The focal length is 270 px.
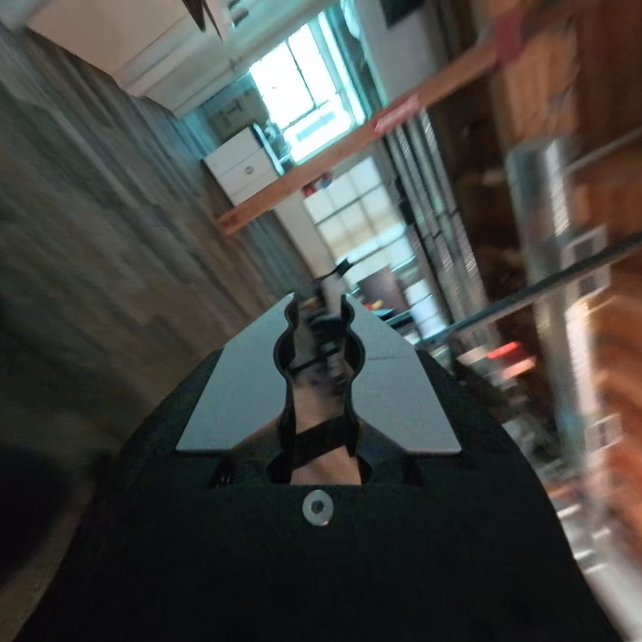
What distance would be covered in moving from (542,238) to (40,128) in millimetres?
3538

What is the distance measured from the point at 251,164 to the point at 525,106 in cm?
285.9

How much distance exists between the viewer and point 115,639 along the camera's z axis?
0.037 m

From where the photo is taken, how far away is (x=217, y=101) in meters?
4.093

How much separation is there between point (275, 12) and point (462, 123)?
277.3 centimetres

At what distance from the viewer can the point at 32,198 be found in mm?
987

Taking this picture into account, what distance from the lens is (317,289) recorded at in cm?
367.7

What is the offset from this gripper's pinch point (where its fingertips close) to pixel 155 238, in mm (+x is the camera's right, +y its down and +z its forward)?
(-968, -470, 1427)

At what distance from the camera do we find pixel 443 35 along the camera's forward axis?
3065 mm

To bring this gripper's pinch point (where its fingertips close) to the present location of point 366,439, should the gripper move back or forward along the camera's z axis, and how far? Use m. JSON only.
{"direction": "back", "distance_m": 0.083}

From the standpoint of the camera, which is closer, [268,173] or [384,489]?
[384,489]

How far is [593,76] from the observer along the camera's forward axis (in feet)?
7.377

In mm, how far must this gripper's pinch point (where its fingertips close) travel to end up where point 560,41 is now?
3724

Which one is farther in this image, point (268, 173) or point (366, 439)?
point (268, 173)

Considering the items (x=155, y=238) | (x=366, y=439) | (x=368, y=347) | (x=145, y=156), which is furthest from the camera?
(x=145, y=156)

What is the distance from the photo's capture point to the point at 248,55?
9.867ft

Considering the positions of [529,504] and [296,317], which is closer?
[529,504]

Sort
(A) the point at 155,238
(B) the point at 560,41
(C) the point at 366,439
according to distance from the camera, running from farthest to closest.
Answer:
(B) the point at 560,41 > (A) the point at 155,238 > (C) the point at 366,439

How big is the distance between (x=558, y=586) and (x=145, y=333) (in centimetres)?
135.6

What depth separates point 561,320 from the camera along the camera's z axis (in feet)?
9.521

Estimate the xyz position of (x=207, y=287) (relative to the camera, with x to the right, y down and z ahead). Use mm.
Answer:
(-774, -231, 1836)

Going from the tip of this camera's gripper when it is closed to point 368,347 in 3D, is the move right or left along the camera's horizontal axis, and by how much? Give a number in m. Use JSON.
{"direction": "right", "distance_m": 0.017}

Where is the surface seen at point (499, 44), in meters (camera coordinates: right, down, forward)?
(1.483, -2.301, 2.240)

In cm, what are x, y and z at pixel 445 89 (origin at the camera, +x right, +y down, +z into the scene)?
(109.6, -203.7, 237.0)

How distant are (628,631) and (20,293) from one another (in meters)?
7.960

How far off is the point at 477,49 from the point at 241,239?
2.764 metres

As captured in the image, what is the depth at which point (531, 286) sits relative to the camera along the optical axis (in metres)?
0.493
